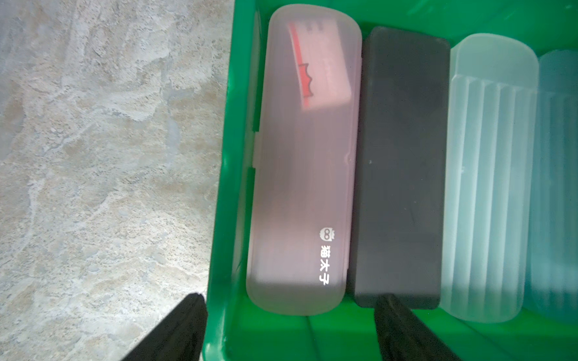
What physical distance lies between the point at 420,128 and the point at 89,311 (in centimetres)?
27.7

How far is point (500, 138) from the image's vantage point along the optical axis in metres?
0.17

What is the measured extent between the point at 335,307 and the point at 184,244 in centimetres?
12.2

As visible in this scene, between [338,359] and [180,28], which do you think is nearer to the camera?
[338,359]

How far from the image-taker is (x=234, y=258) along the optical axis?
12.0 cm

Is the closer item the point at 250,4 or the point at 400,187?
the point at 250,4

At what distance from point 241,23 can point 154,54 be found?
0.325ft

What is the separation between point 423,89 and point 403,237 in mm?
105

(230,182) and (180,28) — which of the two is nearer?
(230,182)

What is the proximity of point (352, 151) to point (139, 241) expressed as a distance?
0.568 ft

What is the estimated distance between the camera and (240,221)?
0.424ft

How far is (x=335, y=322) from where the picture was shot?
15.1 centimetres

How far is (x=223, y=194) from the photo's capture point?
0.12 m

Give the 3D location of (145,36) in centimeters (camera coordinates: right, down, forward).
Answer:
(-11.4, -10.8, 17.5)

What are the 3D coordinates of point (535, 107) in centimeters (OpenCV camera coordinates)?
(19.8, -5.5, 17.3)

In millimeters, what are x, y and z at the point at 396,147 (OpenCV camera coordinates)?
(80, -23, 161)

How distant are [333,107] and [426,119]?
7.1 cm

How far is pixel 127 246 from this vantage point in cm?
16.7

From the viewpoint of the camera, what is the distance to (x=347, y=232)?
159mm

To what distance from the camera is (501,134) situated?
174 millimetres

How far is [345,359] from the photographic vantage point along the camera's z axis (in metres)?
0.12
